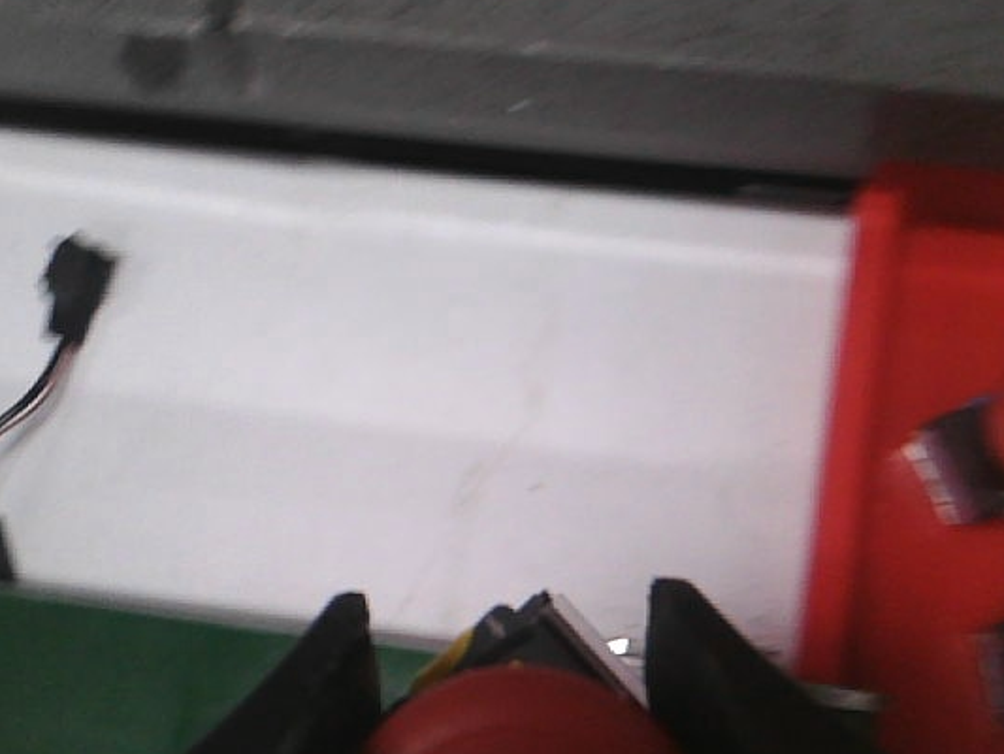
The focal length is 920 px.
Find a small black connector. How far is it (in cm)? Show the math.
Position in the image: (80, 268)
Endpoints: (51, 331), (91, 248)
Apparent size = sqrt((91 - 51)^2 + (331 - 248)^2) = 92 px
Actual size: about 3.7 cm
Depth = focal length * actual size / apparent size = 920 * 3.7 / 92 = 37.0 cm
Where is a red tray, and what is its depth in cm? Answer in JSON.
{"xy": [984, 268], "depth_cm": 33.7}
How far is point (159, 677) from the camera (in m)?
0.270
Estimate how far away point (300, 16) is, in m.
0.289
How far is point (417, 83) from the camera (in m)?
0.310
